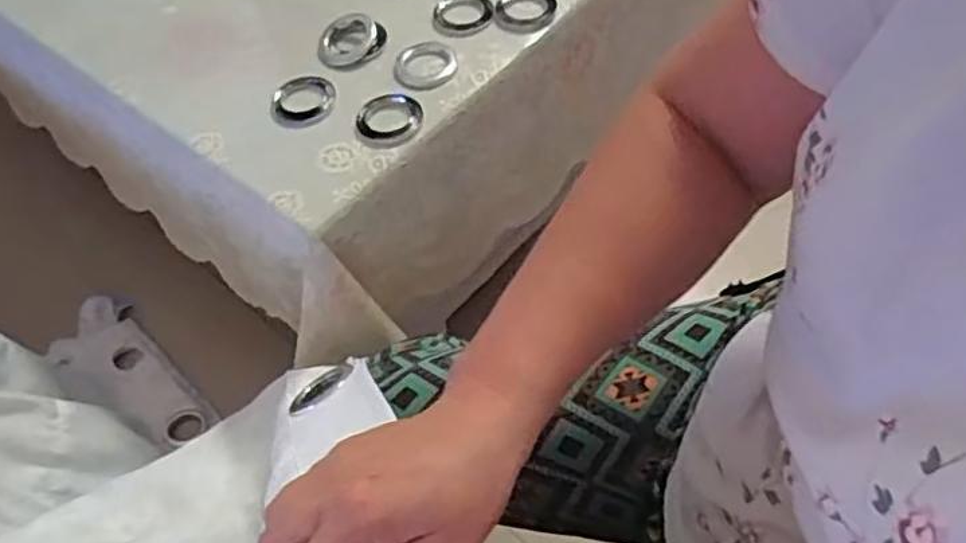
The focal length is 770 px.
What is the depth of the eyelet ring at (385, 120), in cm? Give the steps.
Opposite edges: (355, 120), (423, 120)
Real size ≈ 6.4 cm
Size in pixels = 423 - 355 = 68 px
Depth = focal length * real size / size in pixels = 770 * 6.4 / 68 = 72.5 cm
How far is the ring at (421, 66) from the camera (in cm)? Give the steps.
Opposite edges: (393, 66), (457, 66)
Real size ≈ 6.4 cm
Size in pixels = 457 - 393 = 64 px
Depth = focal length * real size / size in pixels = 770 * 6.4 / 64 = 77.0 cm
